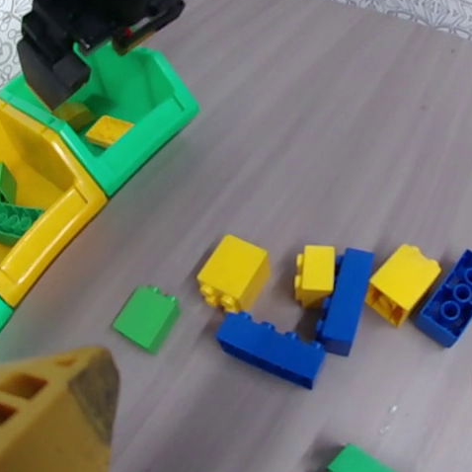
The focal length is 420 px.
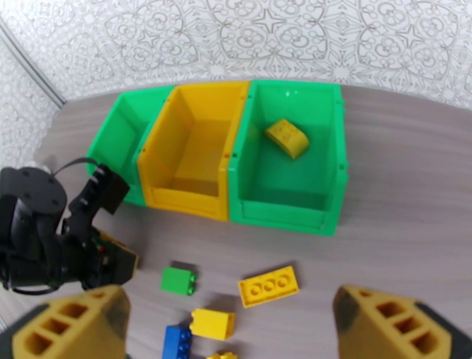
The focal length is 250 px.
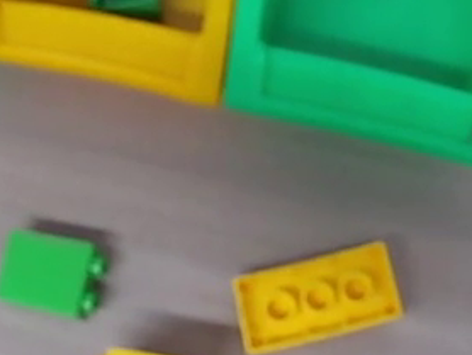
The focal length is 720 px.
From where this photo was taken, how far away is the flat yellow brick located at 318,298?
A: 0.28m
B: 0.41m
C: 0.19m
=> A
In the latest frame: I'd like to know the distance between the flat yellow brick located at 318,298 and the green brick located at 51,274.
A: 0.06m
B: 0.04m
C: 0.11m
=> C
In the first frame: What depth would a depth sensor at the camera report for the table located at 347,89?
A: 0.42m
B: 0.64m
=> A
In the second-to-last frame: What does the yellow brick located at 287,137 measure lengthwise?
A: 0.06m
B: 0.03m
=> A
